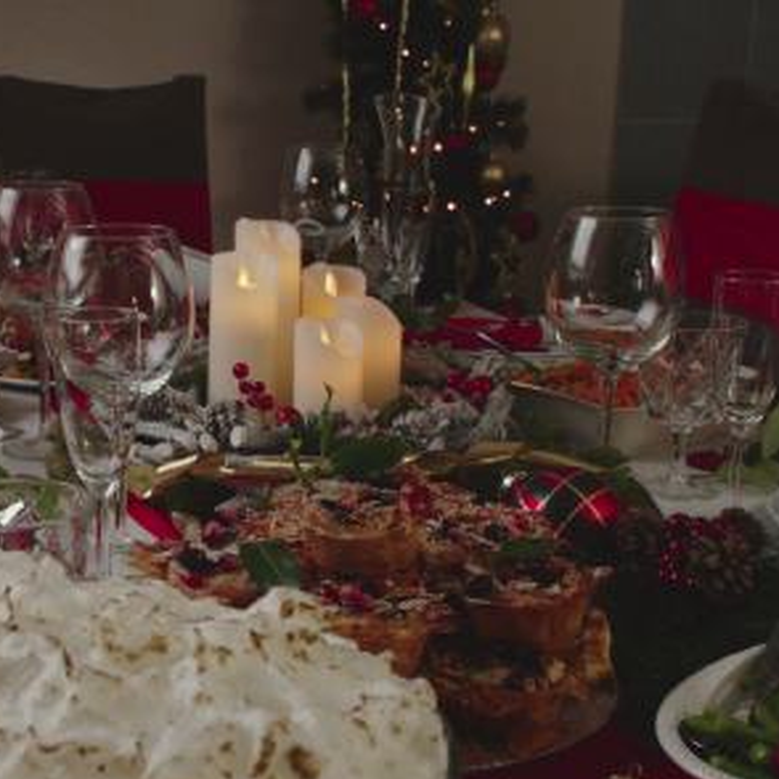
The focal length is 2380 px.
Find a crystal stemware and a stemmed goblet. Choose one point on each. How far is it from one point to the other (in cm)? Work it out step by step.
Crystal stemware: pixel (30, 268), depth ≈ 194.3 cm
Stemmed goblet: pixel (115, 348), depth ≈ 161.2 cm
Offset in the image plane ≈ 12.0 cm
Depth offset = 194.3 - 161.2 = 33.1 cm
Total distance = √(offset in the image plane² + depth offset²) = √(12.0² + 33.1²) = 35.2 cm
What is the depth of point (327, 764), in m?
1.037
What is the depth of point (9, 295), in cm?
196.0
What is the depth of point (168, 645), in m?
1.090
